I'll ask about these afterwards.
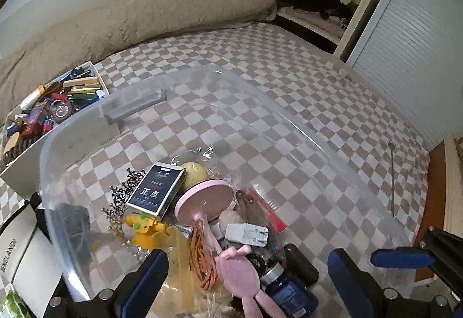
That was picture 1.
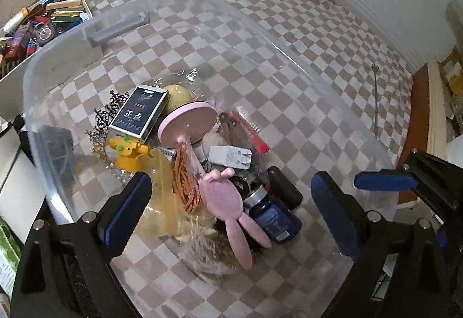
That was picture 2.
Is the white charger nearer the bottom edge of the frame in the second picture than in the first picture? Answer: No.
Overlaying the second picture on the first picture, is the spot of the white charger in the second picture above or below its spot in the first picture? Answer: Above.
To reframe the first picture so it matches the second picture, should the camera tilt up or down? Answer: Down.
